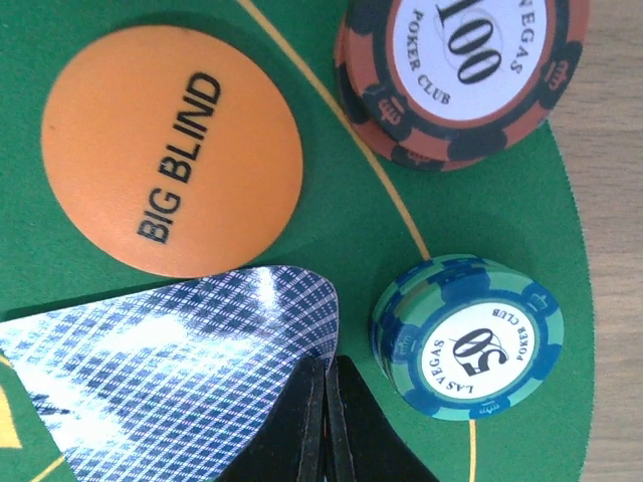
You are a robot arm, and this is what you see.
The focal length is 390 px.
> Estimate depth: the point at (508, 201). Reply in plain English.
8.9 centimetres from the camera.
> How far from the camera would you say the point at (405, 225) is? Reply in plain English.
Depth: 8.9 centimetres.
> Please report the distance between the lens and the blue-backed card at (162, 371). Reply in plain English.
Maybe 9.9 centimetres.
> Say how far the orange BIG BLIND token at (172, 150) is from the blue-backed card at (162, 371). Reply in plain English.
roughly 5.7 centimetres
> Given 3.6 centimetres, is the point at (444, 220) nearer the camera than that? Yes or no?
no
